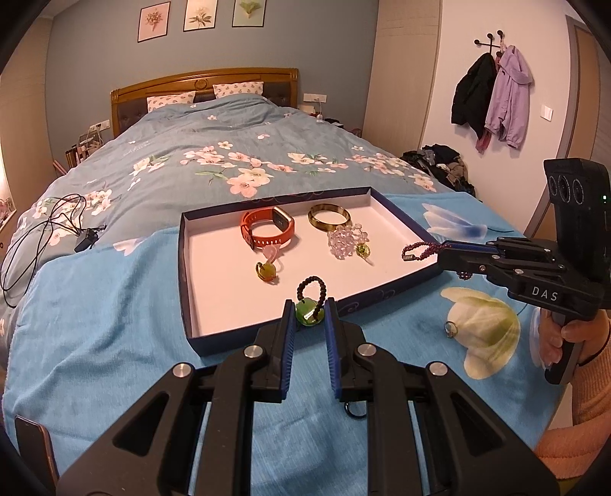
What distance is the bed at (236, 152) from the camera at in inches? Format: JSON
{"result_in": 29.9}

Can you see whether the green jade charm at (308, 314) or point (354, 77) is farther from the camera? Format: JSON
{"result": "point (354, 77)"}

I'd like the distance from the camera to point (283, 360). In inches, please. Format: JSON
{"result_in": 3.1}

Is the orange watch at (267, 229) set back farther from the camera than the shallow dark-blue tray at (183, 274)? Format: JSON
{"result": true}

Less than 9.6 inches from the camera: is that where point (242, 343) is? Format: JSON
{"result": true}

